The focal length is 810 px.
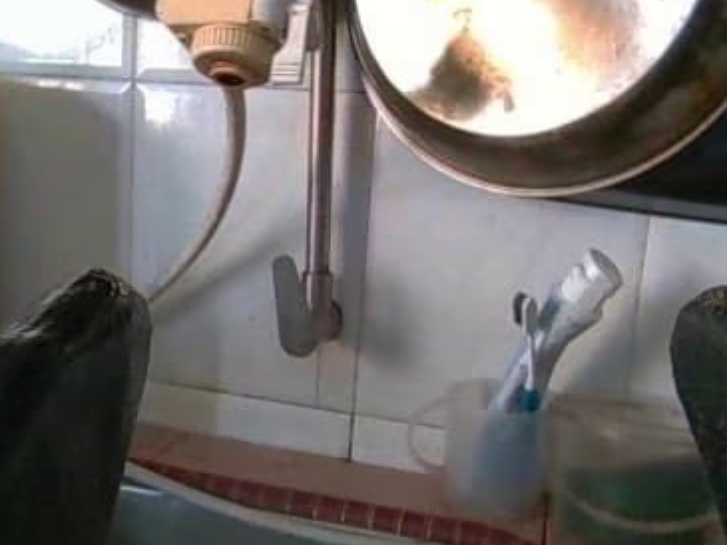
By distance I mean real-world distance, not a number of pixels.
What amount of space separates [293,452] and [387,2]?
1.094ft

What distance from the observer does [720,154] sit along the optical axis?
46.8 centimetres

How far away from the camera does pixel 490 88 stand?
1.545 feet

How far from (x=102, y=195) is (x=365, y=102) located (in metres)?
0.223

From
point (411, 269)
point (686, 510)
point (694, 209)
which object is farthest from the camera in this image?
point (411, 269)

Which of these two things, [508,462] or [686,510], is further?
[508,462]

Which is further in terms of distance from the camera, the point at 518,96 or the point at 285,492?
the point at 285,492

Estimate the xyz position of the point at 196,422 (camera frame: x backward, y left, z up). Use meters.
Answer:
(-0.638, 0.134, -0.119)

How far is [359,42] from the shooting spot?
19.96 inches

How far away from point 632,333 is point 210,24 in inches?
13.47

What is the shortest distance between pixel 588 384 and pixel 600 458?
110mm

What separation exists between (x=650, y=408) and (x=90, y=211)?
0.434m

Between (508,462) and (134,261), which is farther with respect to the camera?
(134,261)

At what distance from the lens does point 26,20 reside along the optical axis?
2.032ft

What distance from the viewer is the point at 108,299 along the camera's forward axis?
0.085 m

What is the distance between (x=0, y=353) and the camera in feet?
0.234

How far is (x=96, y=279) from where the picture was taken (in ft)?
0.286

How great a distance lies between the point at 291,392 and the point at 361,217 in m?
0.146

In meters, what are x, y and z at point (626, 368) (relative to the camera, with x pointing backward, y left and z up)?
(-0.548, -0.177, -0.065)

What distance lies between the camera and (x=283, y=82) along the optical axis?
0.575 metres

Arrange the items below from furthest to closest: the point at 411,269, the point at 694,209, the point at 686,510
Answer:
the point at 411,269
the point at 694,209
the point at 686,510

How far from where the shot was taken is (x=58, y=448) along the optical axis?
70 millimetres

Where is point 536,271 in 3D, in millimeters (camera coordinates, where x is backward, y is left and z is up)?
(-551, -117, 1)
